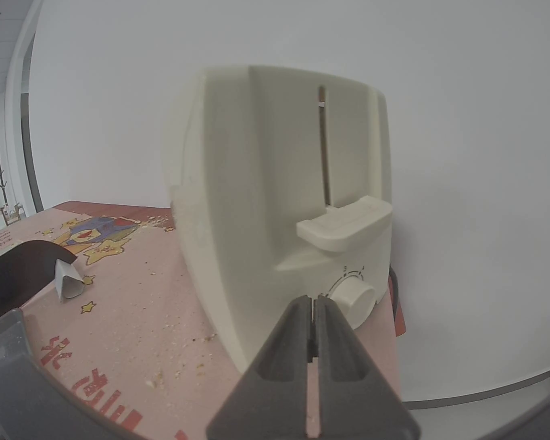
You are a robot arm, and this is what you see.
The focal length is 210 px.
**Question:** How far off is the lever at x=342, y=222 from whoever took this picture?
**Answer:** 8.8 centimeters or so.

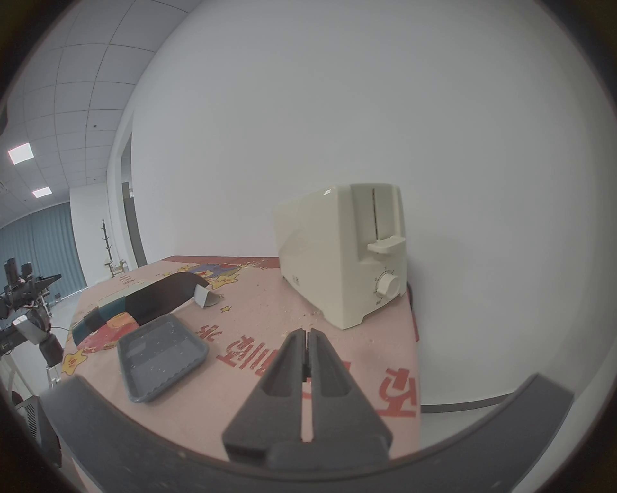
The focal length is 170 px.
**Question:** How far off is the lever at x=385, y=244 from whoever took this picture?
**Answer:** 17.2 centimeters or so.

